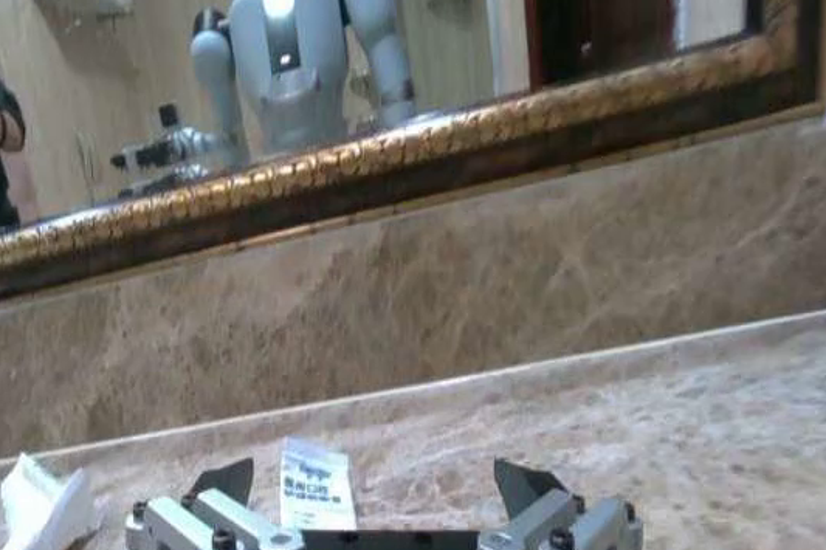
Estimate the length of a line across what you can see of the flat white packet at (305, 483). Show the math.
Physical size ≈ 5.3 cm
Edge pixels: (279, 483), (352, 483)
Apparent size = 352 - 279 = 73 px
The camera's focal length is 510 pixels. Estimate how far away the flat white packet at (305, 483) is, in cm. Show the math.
Depth = focal length * physical size / apparent size = 510 * 5.3 / 73 = 37.0 cm
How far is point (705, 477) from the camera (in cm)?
29.3
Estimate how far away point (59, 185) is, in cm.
210.5
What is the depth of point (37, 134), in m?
2.018
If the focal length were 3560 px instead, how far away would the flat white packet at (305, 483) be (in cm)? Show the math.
Depth = focal length * physical size / apparent size = 3560 * 5.3 / 73 = 258.5 cm
